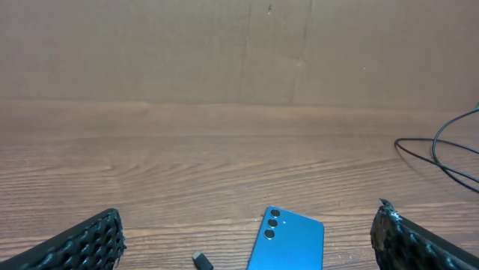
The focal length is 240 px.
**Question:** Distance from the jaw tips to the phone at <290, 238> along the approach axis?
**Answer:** approximately 13.0 centimetres

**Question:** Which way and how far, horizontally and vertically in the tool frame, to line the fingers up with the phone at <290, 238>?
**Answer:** 5.8 centimetres to the right, 15.9 centimetres down

